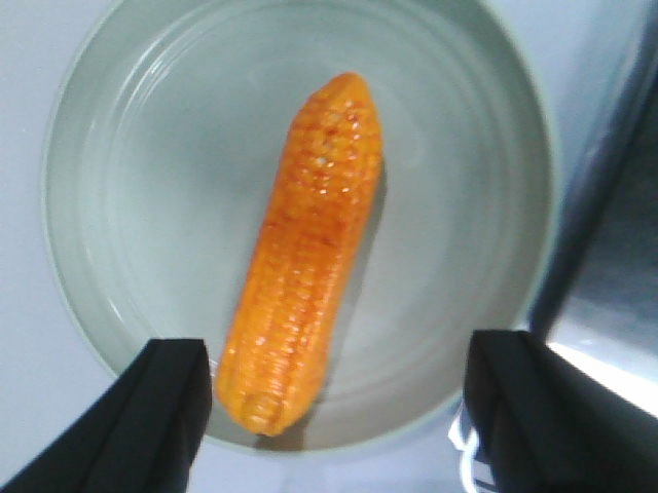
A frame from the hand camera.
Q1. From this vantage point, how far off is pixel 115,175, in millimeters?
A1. About 218 millimeters.

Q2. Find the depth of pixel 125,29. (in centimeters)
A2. About 20.0 centimeters.

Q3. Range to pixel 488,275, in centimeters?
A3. Around 19.0 centimeters.

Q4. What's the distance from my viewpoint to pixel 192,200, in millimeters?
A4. I'd say 218 millimeters.

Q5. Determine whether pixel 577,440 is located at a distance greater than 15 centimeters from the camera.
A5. no

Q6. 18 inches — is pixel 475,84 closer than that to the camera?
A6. yes

